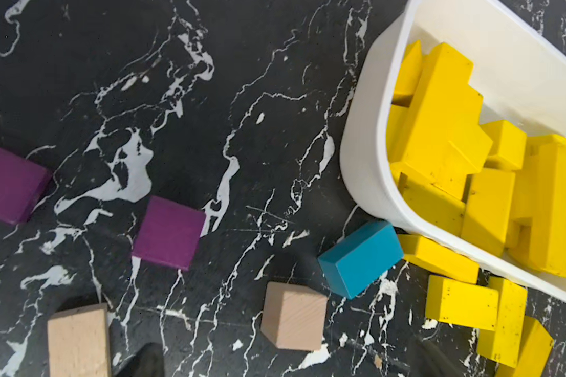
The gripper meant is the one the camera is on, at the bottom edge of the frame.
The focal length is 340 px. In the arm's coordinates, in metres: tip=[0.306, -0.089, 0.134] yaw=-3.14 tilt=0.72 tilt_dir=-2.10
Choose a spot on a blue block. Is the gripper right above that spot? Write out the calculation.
Blue block: at (366, 253)
Where the gripper would land: (205, 284)
Offset right in the image: about 0.097 m
Offset up in the image: about 0.015 m
Image right, in the arm's axes = (cos(yaw), sin(yaw)) = (cos(-3.14), sin(-3.14)) = (-1.000, -0.002)
Image up, in the arm's axes = (-sin(yaw), cos(yaw)) = (0.002, -1.000)
Move = offset right * image right + offset up * image up = 0.097 * (-1.000, -0.002) + 0.015 * (0.002, -1.000) = (-0.097, -0.015) m
New position = tip + move = (0.306, -0.089) + (-0.097, -0.015) = (0.209, -0.104) m
Distance to move = sqrt((-0.097)^2 + (-0.015)^2) = 0.098 m
Lined up (within 0.02 m)? 0.098 >= 0.02, so no
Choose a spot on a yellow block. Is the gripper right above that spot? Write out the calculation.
Yellow block: at (458, 303)
Where the gripper would land: (205, 284)
Offset right in the image: about 0.186 m
Offset up in the image: about -0.023 m
Image right, in the arm's axes = (cos(yaw), sin(yaw)) = (cos(-3.14), sin(-3.14)) = (-1.000, -0.002)
Image up, in the arm's axes = (-sin(yaw), cos(yaw)) = (0.002, -1.000)
Move = offset right * image right + offset up * image up = 0.186 * (-1.000, -0.002) + (-0.023) * (0.002, -1.000) = (-0.186, 0.023) m
New position = tip + move = (0.306, -0.089) + (-0.186, 0.023) = (0.120, -0.066) m
Distance to move = sqrt((-0.186)^2 + 0.023^2) = 0.187 m
Lined up (within 0.02 m)? 0.187 >= 0.02, so no
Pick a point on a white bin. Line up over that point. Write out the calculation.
White bin: at (537, 91)
Where the gripper would land: (205, 284)
Offset right in the image: about 0.262 m
Offset up in the image: about 0.135 m
Image right, in the arm's axes = (cos(yaw), sin(yaw)) = (cos(-3.14), sin(-3.14)) = (-1.000, -0.002)
Image up, in the arm's axes = (-sin(yaw), cos(yaw)) = (0.002, -1.000)
Move = offset right * image right + offset up * image up = 0.262 * (-1.000, -0.002) + 0.135 * (0.002, -1.000) = (-0.262, -0.136) m
New position = tip + move = (0.306, -0.089) + (-0.262, -0.136) = (0.044, -0.225) m
Distance to move = sqrt((-0.262)^2 + (-0.136)^2) = 0.295 m
Already lined up (within 0.02 m)? 0.295 >= 0.02, so no
